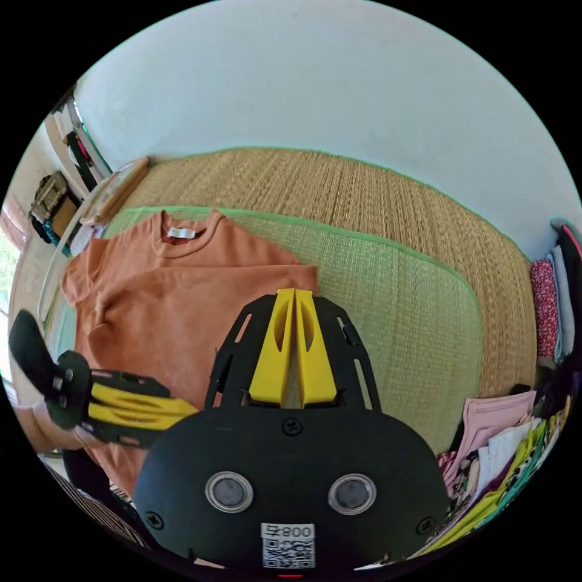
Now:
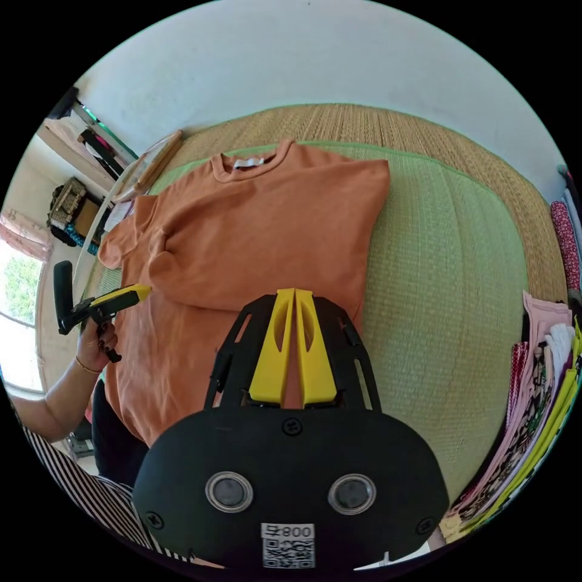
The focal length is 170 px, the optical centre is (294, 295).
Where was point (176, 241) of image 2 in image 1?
[113, 316]
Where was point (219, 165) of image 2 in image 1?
[157, 228]
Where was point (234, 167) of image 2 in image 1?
[168, 236]
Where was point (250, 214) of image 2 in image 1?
[169, 311]
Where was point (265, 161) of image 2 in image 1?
[196, 235]
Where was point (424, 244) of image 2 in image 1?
hidden
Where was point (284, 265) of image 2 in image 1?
[192, 378]
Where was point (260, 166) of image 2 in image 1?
[190, 241]
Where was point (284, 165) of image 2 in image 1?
[210, 248]
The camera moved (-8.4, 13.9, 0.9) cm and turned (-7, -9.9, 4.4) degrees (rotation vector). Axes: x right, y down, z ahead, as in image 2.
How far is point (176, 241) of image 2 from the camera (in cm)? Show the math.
Match in image 1: (113, 316)
Lens distortion: too large to triangulate
Estimated depth ~ 26.7 cm
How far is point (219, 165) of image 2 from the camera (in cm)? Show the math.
Match in image 1: (157, 228)
Lens distortion: too large to triangulate
Estimated depth ~ 30.5 cm
